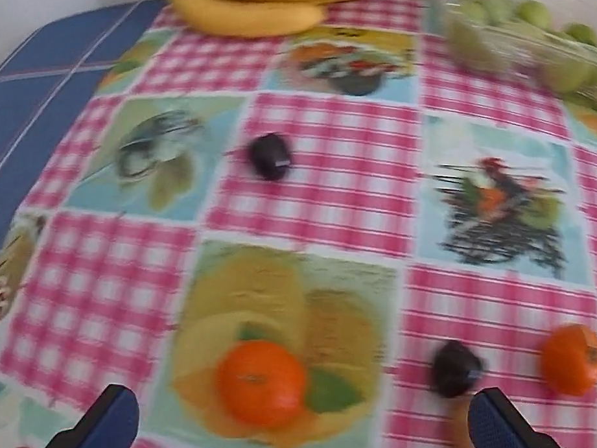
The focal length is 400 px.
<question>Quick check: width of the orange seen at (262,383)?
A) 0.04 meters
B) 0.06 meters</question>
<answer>A)</answer>
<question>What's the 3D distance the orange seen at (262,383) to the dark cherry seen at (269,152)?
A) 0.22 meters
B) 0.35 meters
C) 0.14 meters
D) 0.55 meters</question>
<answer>C)</answer>
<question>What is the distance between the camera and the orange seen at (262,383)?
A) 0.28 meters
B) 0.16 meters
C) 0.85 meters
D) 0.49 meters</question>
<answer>B)</answer>
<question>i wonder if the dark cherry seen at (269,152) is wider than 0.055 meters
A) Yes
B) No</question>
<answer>B)</answer>
